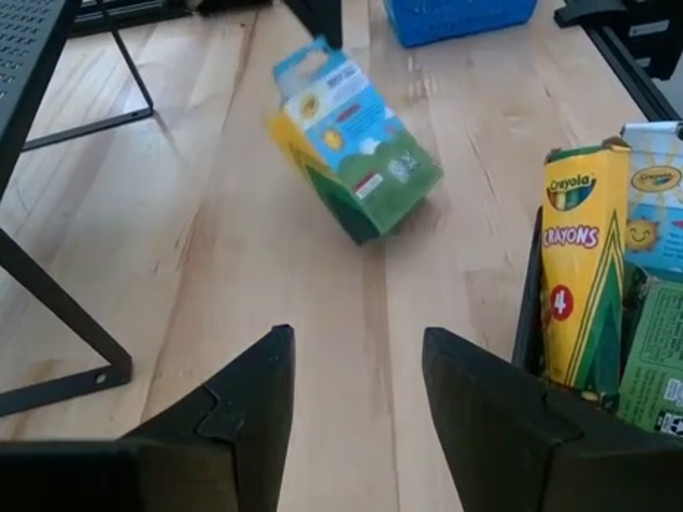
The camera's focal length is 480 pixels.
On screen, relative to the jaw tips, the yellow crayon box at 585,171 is higher.
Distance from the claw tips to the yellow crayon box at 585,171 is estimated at 13.8 centimetres.
